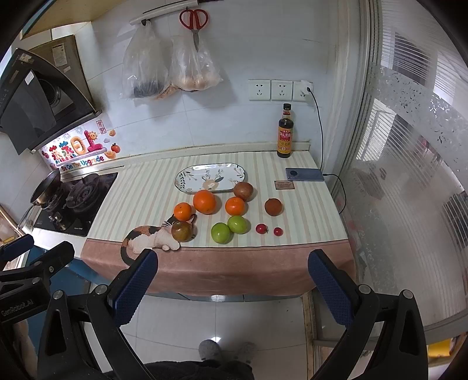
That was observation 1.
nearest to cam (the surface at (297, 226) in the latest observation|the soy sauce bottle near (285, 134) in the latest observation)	surface at (297, 226) in the latest observation
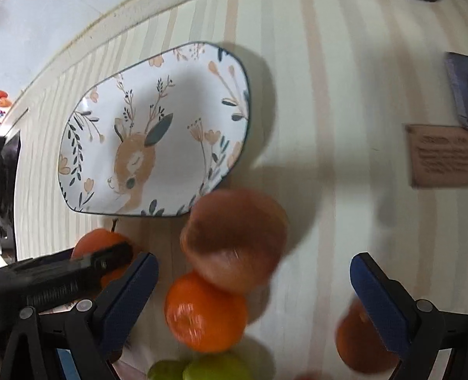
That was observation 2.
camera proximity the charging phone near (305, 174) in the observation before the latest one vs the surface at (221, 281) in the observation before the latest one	surface at (221, 281) in the observation before the latest one
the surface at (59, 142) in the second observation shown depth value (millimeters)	331
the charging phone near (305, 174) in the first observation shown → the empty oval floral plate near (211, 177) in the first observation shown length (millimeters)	387
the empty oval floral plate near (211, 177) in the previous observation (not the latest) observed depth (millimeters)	727
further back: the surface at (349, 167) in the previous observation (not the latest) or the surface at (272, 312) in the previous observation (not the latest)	surface at (272, 312) in the previous observation (not the latest)
